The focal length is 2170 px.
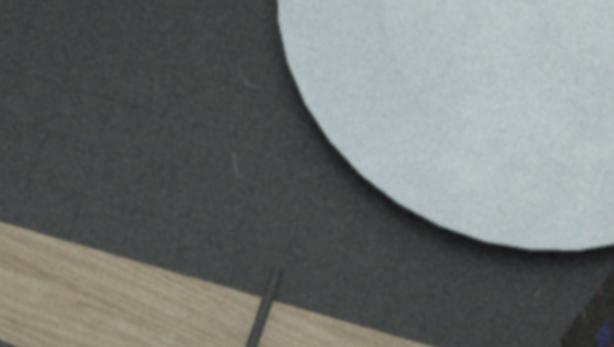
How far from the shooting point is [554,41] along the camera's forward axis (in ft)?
3.071

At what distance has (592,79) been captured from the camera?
36.68 inches

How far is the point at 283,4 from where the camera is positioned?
3.004ft

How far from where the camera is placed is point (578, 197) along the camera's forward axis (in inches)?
35.55

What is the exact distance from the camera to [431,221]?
2.967ft
